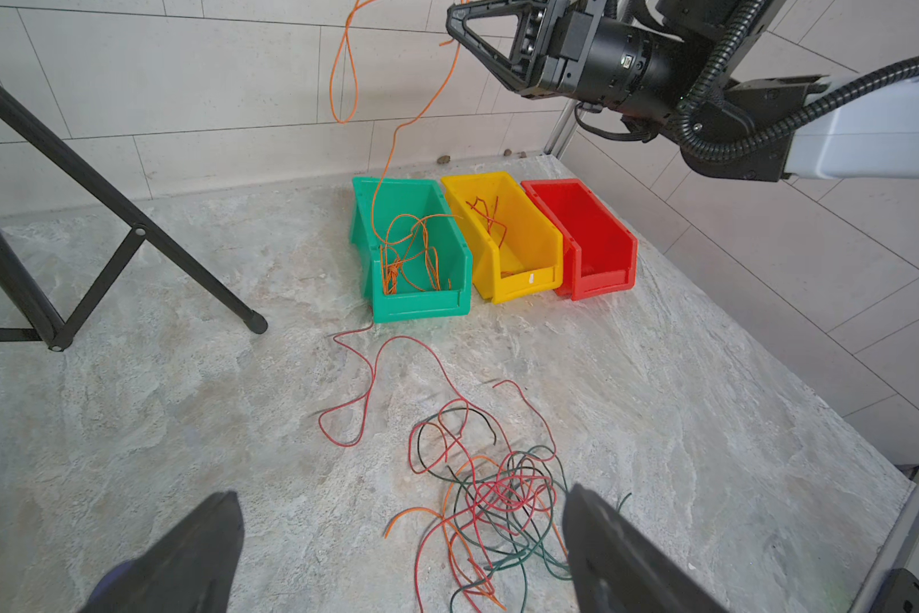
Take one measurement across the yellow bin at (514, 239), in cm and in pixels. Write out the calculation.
True size ≈ 18.7 cm
Edges: (489, 173), (529, 294)
Size in pixels = √((529 − 489)² + (294 − 173)²) = 127 px
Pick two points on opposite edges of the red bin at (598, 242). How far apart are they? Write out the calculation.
True size ≈ 18.4 cm
Edges: (569, 179), (605, 293)
Size in pixels = √((605 − 569)² + (293 − 179)²) = 120 px
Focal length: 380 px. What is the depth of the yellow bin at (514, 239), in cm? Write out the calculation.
Depth = focal length × true size / size in pixels = 380 × 18.7 / 127 = 56.0 cm
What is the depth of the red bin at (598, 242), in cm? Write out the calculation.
Depth = focal length × true size / size in pixels = 380 × 18.4 / 120 = 58.3 cm
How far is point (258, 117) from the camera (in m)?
0.525
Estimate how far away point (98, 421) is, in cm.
32.8
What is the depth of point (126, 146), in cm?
47.2
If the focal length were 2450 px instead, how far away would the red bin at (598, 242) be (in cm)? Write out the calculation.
Depth = focal length × true size / size in pixels = 2450 × 18.4 / 120 = 375.7 cm
